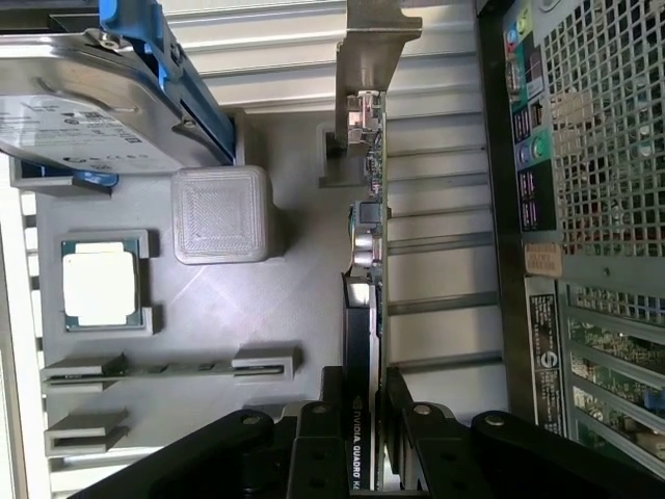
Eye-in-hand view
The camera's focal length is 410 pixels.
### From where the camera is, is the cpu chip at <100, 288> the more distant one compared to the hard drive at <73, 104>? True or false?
true

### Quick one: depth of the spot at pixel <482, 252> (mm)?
268 millimeters

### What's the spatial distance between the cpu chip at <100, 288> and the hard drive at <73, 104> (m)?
0.131 meters

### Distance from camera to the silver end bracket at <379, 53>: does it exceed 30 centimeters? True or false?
false

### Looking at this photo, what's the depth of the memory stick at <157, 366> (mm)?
256 millimeters

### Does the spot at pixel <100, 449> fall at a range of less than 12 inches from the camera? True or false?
true

